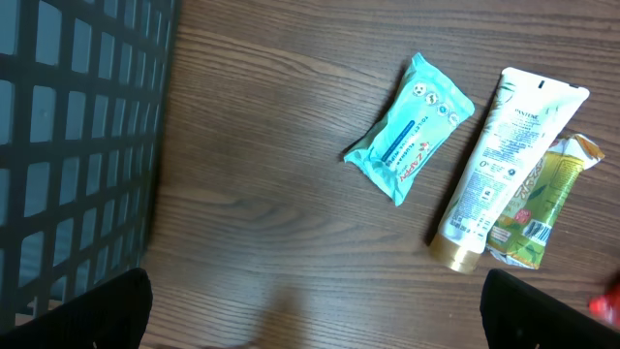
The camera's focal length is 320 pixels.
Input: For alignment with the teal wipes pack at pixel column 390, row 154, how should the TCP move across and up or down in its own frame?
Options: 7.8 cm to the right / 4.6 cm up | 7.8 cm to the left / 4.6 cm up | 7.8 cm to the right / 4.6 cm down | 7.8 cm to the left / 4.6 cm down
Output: 7.8 cm to the right / 4.6 cm down
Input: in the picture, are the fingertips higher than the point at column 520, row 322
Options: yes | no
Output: yes
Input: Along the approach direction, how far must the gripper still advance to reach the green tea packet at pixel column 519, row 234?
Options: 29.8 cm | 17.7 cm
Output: 17.7 cm
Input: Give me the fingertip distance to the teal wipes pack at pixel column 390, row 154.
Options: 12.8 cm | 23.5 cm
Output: 23.5 cm
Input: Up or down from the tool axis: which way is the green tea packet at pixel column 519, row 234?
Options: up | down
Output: down
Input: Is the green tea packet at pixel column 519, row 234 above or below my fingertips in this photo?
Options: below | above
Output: above
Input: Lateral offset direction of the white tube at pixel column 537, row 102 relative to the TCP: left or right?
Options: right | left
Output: right
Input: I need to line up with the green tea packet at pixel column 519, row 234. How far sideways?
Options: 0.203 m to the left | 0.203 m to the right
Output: 0.203 m to the right
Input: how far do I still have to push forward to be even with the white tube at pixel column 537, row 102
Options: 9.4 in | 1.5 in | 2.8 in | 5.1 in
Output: 9.4 in
